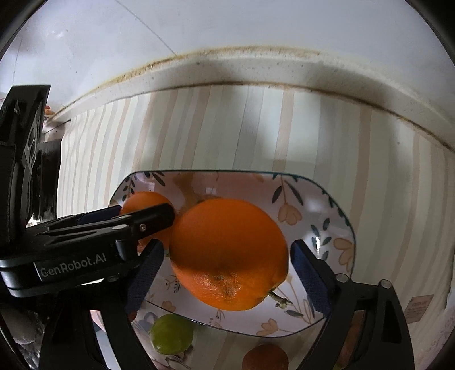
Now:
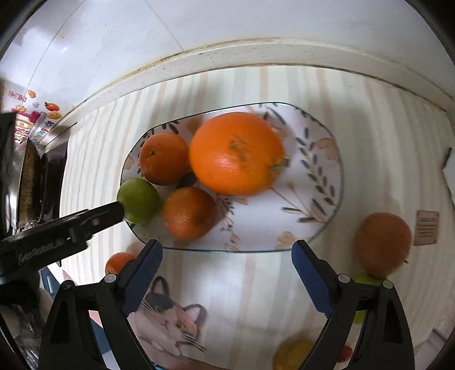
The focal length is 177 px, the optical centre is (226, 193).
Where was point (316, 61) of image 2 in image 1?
[363, 95]
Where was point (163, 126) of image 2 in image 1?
[147, 174]
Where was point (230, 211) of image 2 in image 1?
hidden
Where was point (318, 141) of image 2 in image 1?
[336, 238]
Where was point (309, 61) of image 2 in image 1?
[354, 93]
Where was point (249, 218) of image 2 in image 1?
hidden
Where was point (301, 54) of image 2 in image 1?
[347, 84]
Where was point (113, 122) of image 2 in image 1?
[101, 136]
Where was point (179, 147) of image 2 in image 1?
hidden
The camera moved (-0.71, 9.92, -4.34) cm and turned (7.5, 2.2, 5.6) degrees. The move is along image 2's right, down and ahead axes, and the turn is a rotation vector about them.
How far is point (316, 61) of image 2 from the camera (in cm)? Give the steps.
Same point in image 1: (363, 95)
Lens distortion: too large to triangulate
Depth: about 18.0 cm
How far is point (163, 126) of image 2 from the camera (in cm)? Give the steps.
Same point in image 1: (147, 174)
Lens distortion: too large to triangulate
Depth: about 21.1 cm
